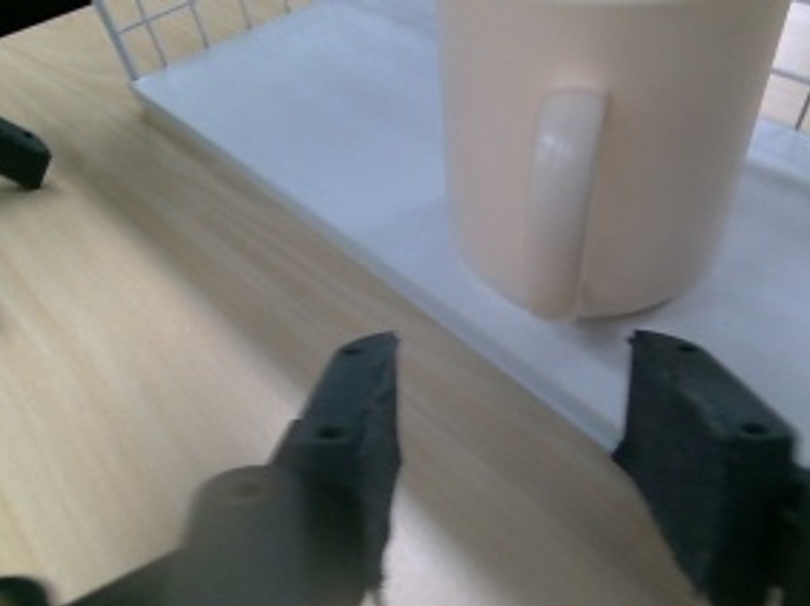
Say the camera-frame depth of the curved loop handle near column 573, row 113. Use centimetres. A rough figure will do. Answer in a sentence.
Seen from the camera, the curved loop handle near column 573, row 113 lies at a depth of 13 cm.
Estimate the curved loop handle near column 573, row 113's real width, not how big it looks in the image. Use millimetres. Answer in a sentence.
To fit around the curved loop handle near column 573, row 113, the fingers should spread 12 mm.
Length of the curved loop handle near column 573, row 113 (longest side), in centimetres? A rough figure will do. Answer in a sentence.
The estimated length of the curved loop handle near column 573, row 113 is 5 cm.
